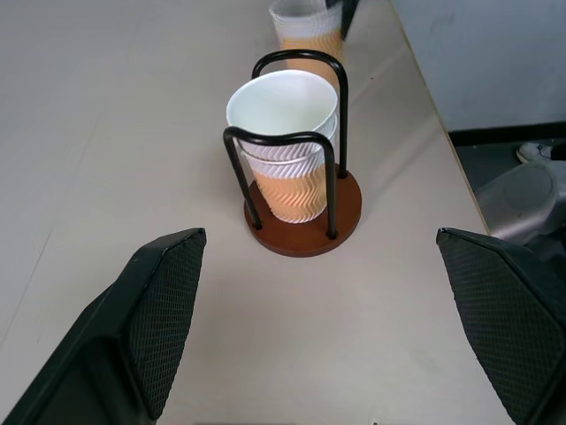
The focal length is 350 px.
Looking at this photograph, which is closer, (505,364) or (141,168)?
(505,364)

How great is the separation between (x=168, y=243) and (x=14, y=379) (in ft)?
0.96

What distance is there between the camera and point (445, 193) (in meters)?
0.30

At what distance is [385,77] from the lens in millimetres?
397

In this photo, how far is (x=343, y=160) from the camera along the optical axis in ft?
0.98

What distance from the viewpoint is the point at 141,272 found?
70 millimetres

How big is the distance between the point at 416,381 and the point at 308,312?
3.42 inches

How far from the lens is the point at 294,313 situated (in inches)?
10.49

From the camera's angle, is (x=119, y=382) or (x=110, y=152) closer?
(x=119, y=382)

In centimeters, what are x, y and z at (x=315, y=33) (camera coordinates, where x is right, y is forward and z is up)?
(2.9, 31.0, 16.2)

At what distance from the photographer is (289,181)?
0.24 metres

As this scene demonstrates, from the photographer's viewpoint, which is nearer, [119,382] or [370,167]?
[119,382]

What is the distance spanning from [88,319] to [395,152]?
0.32 metres

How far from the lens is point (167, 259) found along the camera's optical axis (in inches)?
3.00

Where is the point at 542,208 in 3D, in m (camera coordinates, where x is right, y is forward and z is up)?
(0.324, 0.429, 0.007)

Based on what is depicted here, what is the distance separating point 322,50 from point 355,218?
159mm

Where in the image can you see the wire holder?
[301,199]

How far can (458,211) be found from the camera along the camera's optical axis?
0.29m
